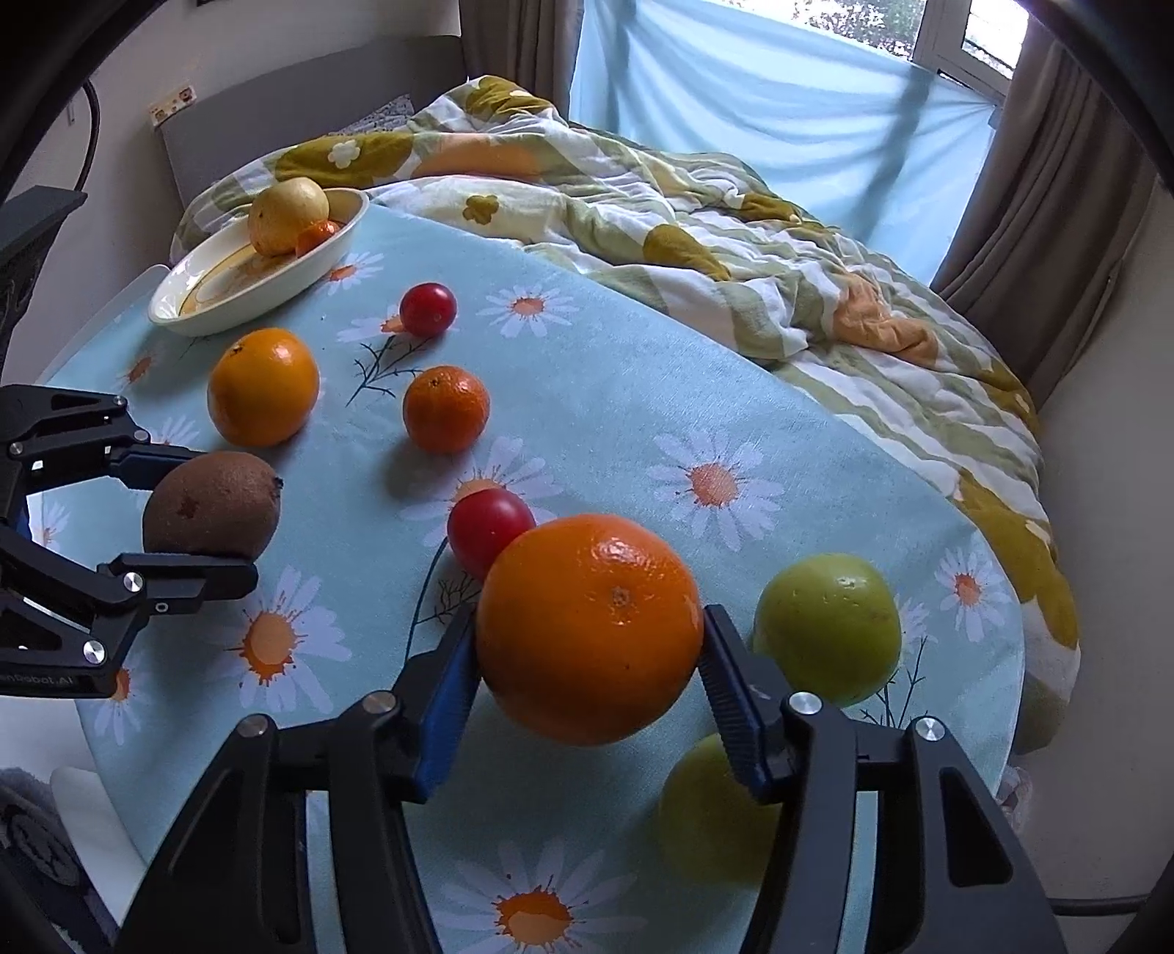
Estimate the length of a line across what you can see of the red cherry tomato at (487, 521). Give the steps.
Physical span ≈ 2.9 cm
Endpoints: (455, 556), (514, 494)
Span in the image = √((514 − 455)² + (556 − 494)²) = 86 px
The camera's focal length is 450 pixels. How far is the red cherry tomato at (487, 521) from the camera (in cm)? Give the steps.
Depth = focal length × physical span ÷ span in the image = 450 × 2.9 ÷ 86 = 15.2 cm
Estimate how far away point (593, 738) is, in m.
0.094
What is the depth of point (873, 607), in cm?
11.1
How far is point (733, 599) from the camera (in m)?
0.161
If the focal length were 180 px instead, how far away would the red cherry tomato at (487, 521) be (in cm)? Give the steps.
Depth = focal length × physical span ÷ span in the image = 180 × 2.9 ÷ 86 = 6.1 cm
